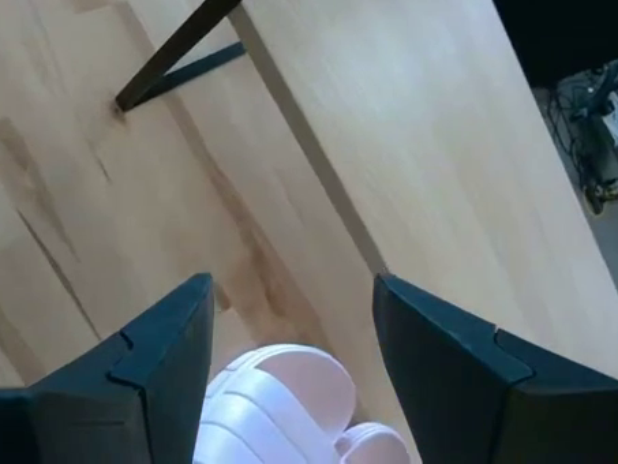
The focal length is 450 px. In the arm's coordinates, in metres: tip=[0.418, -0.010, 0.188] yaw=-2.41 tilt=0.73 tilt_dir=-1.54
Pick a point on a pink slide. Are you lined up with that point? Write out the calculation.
Pink slide: at (281, 395)
Going straight down, the gripper lands at: (121, 294)
Gap right in the image ≈ 0.093 m
Gap up in the image ≈ -0.062 m
Image right, in the arm's axes = (cos(yaw), sin(yaw)) = (cos(-2.41), sin(-2.41)) = (-0.744, -0.668)
Image up, in the arm's axes = (-sin(yaw), cos(yaw)) = (0.668, -0.744)
Move = gap right * image right + gap up * image up = 0.093 * (-0.744, -0.668) + (-0.062) * (0.668, -0.744) = (-0.111, -0.016) m
Goal = tip + move = (0.418, -0.010) + (-0.111, -0.016) = (0.307, -0.026) m
Distance to move = sqrt((-0.111)^2 + (-0.016)^2) = 0.112 m
Lined up (within 0.02 m)? 0.112 >= 0.02, so no
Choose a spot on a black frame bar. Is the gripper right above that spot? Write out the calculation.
Black frame bar: at (150, 82)
Going straight down, the gripper lands at: (121, 294)
Gap right in the image ≈ -0.003 m
Gap up in the image ≈ 0.120 m
Image right, in the arm's axes = (cos(yaw), sin(yaw)) = (cos(-2.41), sin(-2.41)) = (-0.744, -0.668)
Image up, in the arm's axes = (-sin(yaw), cos(yaw)) = (0.668, -0.744)
Move = gap right * image right + gap up * image up = -0.003 * (-0.744, -0.668) + 0.120 * (0.668, -0.744) = (0.082, -0.087) m
Goal = tip + move = (0.418, -0.010) + (0.082, -0.087) = (0.500, -0.097) m
Distance to move = sqrt(0.082^2 + (-0.087)^2) = 0.120 m
Lined up (within 0.02 m)? 0.120 >= 0.02, so no
